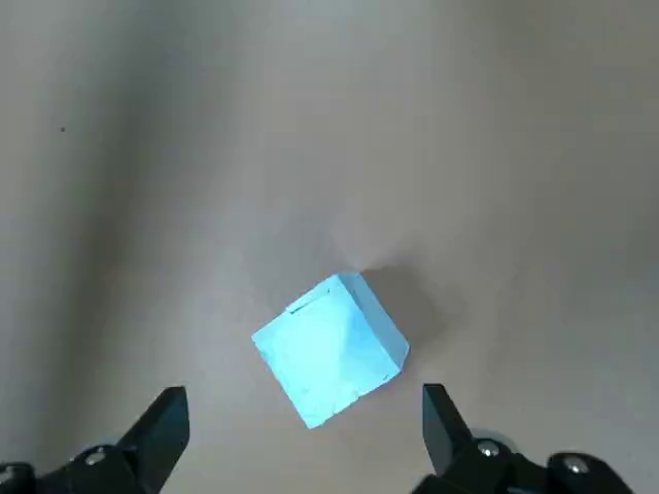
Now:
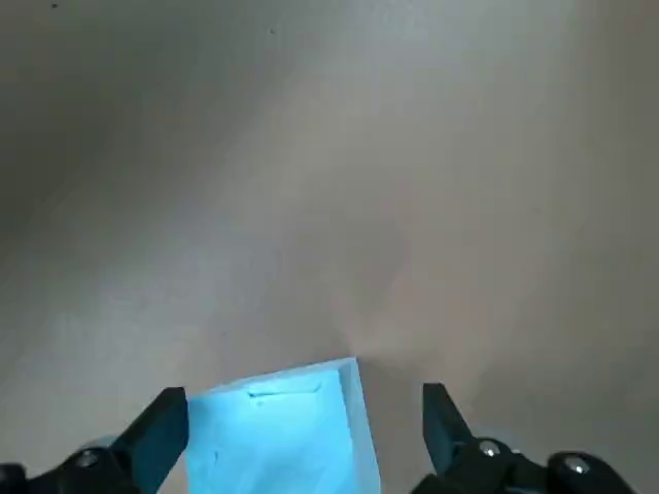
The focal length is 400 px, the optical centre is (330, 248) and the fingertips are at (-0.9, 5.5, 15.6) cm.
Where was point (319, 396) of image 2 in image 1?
[331, 296]
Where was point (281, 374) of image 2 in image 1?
[303, 297]
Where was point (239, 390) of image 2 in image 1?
[283, 313]
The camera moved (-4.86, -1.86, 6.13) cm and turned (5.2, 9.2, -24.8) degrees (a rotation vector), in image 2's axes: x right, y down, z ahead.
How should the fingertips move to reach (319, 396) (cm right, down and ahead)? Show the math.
Match in image 1: (331, 296)
Lens distortion: small
Without the rotation = (331, 296) rotated by (-5.2, -9.2, 24.8) degrees = (239, 315)
Shift in y = 315 - 396 = -81 px
Pixels from centre = 315 - 248 = 67 px
Depth = (focal length * move down - pixels from centre * move ahead) / shift = (400 * (-1.86) - 67 * 6.13) / (-81) = (-744 - 410.71) / (-81) = -1154.71 / (-81) = 14.3 cm
Right of the camera = (x - centre x) * depth / focal length = (319 - 330) * 14.3 / 400 = -0.4 cm
Down from the camera = (y - centre y) * depth / focal length = (396 - 248) * 14.3 / 400 = 5.3 cm
From the fingertips = (right, down, depth) - fingertips = (-0.4, 5.3, 14.3) - (-0.9, 5.5, 15.6) = (0.5, -0.2, -1.3) cm
Between the fingers? yes
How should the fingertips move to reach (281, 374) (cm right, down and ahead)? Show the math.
Match in image 1: (303, 297)
Lens distortion: small
Without the rotation = (303, 297) rotated by (-5.2, -9.2, 24.8) degrees = (211, 304)
Shift in x = 211 - 281 = -70 px
Pixels from centre = 211 - 330 = -119 px
Depth = (focal length * move right - pixels from centre * move ahead) / shift = (400 * (-4.86) - (-119) * 6.13) / (-70) = (-1944 - (-729.47)) / (-70) = -1214.53 / (-70) = 17.4 cm
Right of the camera = (x - centre x) * depth / focal length = (281 - 330) * 17.4 / 400 = -2.1 cm
Down from the camera = (y - centre y) * depth / focal length = (374 - 248) * 17.4 / 400 = 5.5 cm
From the fingertips = (right, down, depth) - fingertips = (-2.1, 5.5, 17.4) - (-0.9, 5.5, 15.6) = (-1.2, 0.0, 1.8) cm
Between the fingers? no
